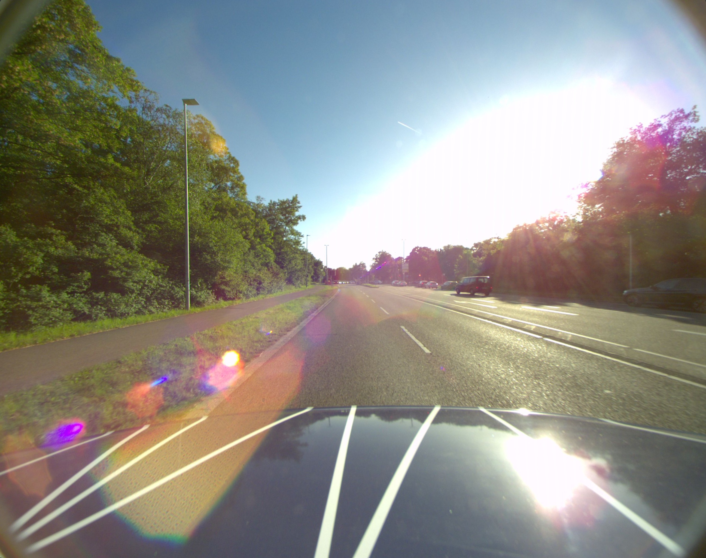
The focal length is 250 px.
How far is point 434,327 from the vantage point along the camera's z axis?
8.59m

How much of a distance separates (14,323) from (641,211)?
122ft

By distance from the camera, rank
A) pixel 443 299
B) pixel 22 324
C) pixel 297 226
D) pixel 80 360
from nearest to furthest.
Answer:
pixel 80 360
pixel 22 324
pixel 443 299
pixel 297 226

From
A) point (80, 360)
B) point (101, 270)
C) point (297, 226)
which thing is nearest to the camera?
point (80, 360)

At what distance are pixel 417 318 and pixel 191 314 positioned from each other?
34.0ft

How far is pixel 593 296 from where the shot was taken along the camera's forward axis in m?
21.7

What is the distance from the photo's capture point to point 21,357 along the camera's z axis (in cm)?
546

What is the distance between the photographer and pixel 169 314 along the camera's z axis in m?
10.5

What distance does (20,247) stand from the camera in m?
7.26

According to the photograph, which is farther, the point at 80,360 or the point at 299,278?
the point at 299,278

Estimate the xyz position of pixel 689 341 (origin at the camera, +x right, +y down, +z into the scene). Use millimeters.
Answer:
(8479, 1500, 6275)

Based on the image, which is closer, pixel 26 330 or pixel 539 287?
pixel 26 330

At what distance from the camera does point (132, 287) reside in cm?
972

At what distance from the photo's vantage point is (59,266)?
28.2 ft

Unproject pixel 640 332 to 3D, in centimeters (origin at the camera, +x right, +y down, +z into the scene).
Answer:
(843, 149, 731)

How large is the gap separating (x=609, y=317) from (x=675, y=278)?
16.2 metres

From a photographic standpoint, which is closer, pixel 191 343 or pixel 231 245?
pixel 191 343

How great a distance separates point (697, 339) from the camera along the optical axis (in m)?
6.35

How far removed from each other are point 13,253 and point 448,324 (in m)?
14.0

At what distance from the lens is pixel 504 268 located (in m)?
46.7

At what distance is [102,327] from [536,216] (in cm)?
8160

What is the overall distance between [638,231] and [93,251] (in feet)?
122

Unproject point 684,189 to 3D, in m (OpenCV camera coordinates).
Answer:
(26.48, -7.39, 19.86)
